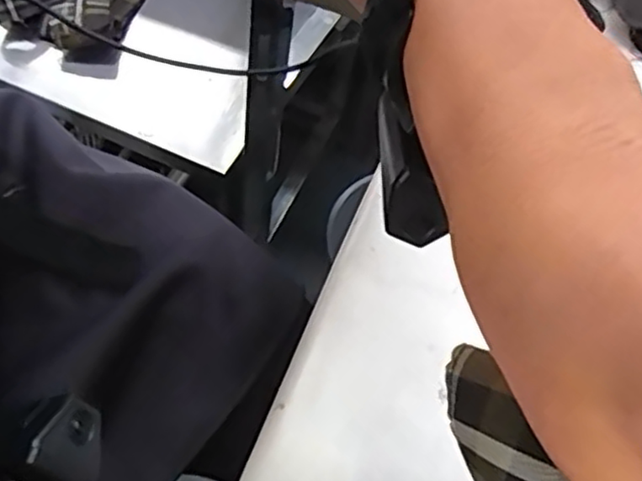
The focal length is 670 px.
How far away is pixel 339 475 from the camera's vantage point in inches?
11.63

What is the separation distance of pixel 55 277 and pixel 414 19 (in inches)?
12.75

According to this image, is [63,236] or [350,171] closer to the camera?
[63,236]

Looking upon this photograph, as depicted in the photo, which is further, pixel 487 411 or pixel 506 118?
pixel 487 411

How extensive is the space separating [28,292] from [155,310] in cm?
8.2

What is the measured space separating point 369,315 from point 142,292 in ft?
0.57

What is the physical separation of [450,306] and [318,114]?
3.325 ft

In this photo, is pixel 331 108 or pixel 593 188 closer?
pixel 593 188

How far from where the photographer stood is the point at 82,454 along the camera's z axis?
240 millimetres

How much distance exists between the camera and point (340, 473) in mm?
296

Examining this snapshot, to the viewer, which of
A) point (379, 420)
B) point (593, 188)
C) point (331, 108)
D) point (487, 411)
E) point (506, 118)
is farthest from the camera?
point (331, 108)

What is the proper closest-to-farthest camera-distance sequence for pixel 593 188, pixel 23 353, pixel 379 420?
pixel 593 188, pixel 379 420, pixel 23 353

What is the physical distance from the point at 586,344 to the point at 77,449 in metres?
0.18

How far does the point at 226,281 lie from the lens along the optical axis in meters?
0.46

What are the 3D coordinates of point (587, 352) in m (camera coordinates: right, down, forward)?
(0.047, 0.020, 0.122)

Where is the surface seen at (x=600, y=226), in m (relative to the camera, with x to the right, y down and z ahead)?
(0.052, -0.003, 0.125)

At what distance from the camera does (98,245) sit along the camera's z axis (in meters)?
0.45

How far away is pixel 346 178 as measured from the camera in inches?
53.20

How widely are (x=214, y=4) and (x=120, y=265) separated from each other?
0.60m

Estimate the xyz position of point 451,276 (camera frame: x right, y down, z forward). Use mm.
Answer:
(67, 18, 345)

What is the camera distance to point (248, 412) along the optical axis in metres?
0.43

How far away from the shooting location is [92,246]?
0.45 m

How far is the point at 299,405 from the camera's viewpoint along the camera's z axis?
314 millimetres
